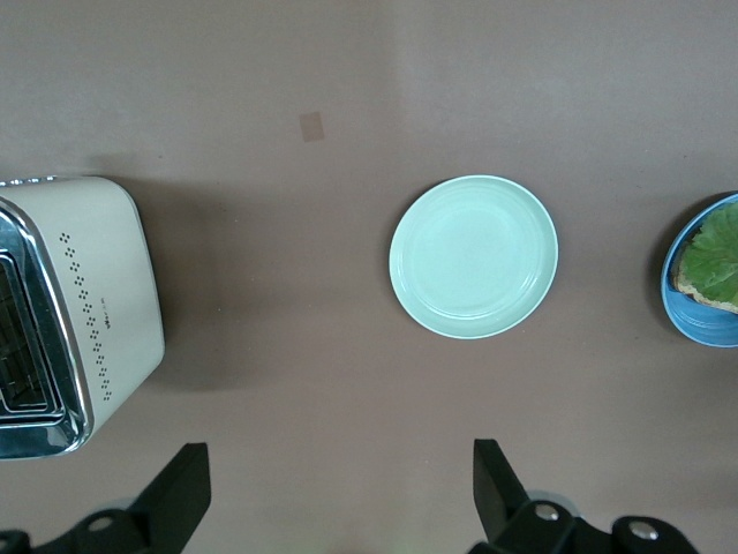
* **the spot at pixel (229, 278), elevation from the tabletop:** 0 inches.
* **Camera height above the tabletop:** 21 inches.
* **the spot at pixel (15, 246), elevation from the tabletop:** 7 inches.
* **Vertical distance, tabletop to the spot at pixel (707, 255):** 1 inch.
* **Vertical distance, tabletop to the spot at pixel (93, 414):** 7 inches.
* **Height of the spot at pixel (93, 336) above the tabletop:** 6 inches.
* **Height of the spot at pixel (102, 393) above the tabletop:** 6 inches.
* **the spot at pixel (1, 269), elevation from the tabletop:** 7 inches.
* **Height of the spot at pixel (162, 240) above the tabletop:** 0 inches.
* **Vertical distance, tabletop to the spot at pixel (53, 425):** 7 inches.
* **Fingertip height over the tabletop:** 16 inches.
